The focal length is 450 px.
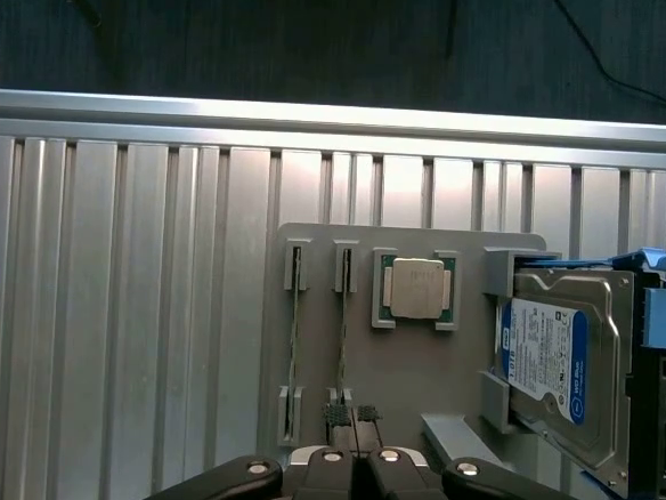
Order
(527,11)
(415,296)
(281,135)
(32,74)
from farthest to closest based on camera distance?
(527,11)
(32,74)
(281,135)
(415,296)

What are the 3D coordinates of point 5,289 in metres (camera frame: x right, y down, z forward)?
(-0.252, 0.030, 0.339)

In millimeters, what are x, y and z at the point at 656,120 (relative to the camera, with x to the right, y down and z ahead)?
(918, -367, 1270)

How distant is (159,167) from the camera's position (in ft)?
1.14

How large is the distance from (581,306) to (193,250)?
0.867 ft

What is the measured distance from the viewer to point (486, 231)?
353 mm

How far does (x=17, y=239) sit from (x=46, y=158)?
6.6 cm

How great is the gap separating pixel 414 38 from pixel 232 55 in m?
0.50

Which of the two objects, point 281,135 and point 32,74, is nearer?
point 281,135

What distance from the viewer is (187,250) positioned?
1.133ft

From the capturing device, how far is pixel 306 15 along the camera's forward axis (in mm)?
1222

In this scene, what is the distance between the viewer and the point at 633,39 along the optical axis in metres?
1.28

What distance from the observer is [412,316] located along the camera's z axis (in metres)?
0.33

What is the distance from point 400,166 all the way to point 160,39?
1106 millimetres

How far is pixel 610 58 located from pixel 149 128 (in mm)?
1387

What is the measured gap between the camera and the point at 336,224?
34.4 centimetres

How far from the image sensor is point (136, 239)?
34.4cm

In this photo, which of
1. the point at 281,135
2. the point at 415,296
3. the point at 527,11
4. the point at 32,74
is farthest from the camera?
the point at 527,11

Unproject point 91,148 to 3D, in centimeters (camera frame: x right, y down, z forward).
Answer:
(-18.7, -7.8, 34.4)

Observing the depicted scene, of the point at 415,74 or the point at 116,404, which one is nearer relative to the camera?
the point at 116,404

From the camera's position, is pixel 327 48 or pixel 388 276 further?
pixel 327 48

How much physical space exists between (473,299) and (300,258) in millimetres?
137

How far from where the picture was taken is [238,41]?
1.21 meters
